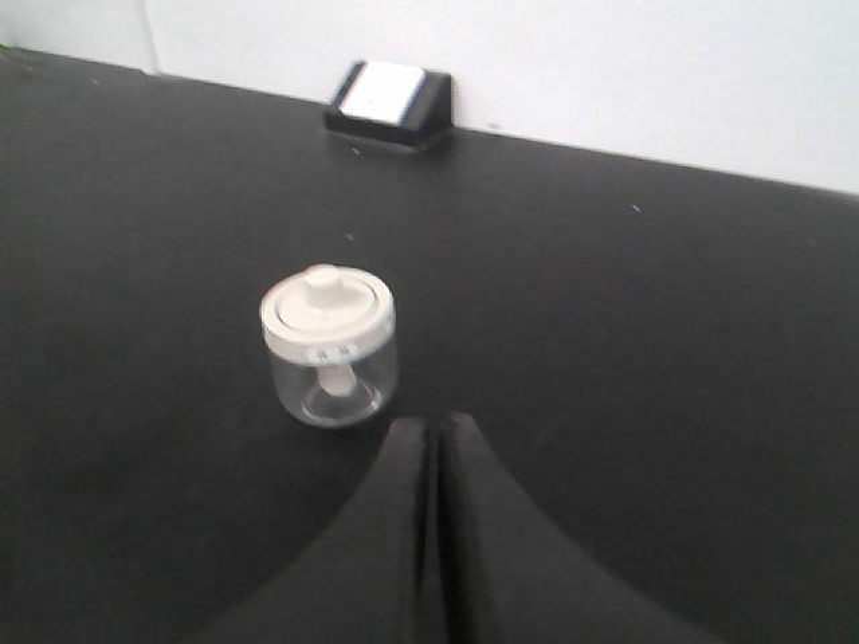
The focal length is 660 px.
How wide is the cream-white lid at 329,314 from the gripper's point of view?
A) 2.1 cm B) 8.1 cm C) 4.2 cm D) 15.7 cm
B
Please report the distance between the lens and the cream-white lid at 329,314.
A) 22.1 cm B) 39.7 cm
B
